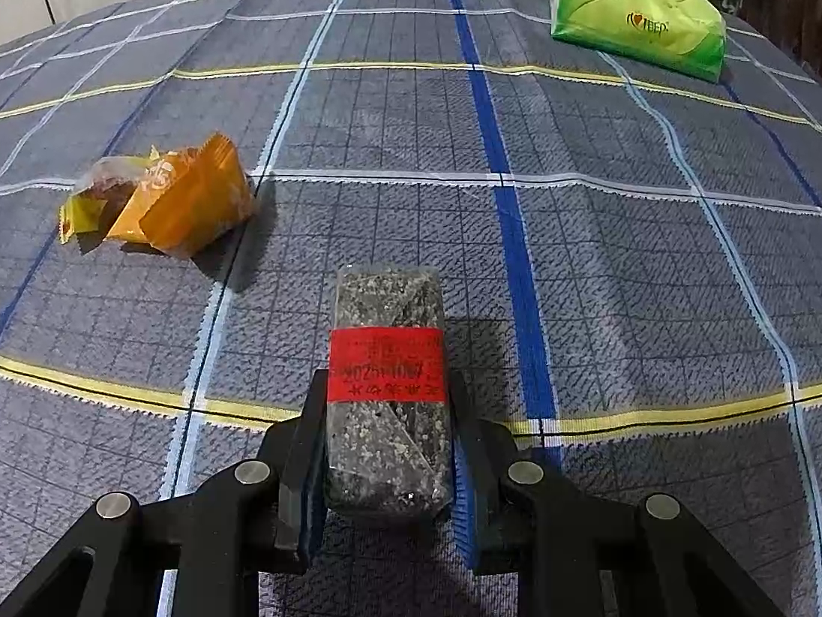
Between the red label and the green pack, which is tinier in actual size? the red label
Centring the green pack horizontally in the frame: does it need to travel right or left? left
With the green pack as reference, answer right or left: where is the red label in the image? left
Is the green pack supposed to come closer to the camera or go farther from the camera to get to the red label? closer
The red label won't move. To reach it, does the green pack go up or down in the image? down
